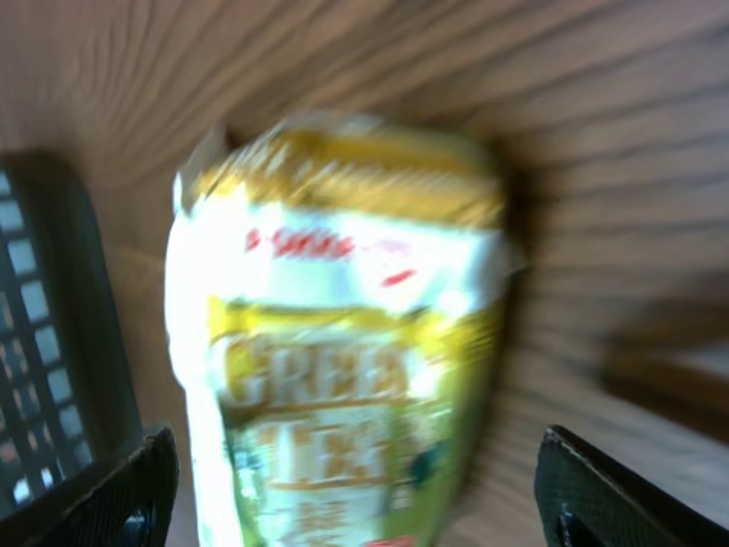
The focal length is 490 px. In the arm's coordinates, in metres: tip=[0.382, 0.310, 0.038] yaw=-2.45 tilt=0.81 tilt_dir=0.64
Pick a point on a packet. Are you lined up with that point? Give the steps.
Packet: at (345, 365)
Going straight down, the gripper lands at: (416, 409)
Error right in the image ≈ -0.011 m
Error up in the image ≈ 0.010 m
Image right, in the arm's axes = (cos(yaw), sin(yaw)) = (cos(-2.45), sin(-2.45)) = (-0.770, -0.638)
Image up, in the arm's axes = (-sin(yaw), cos(yaw)) = (0.638, -0.770)
Move = error right × image right + error up × image up = -0.011 × (-0.770, -0.638) + 0.010 × (0.638, -0.770) = (0.015, -0.001) m
Goal = tip + move = (0.382, 0.310) + (0.015, -0.001) = (0.397, 0.309) m
Distance to move = √(0.015² + (-0.001)²) = 0.015 m
Lined up (within 0.02 m)? 0.015 < 0.02, so yes
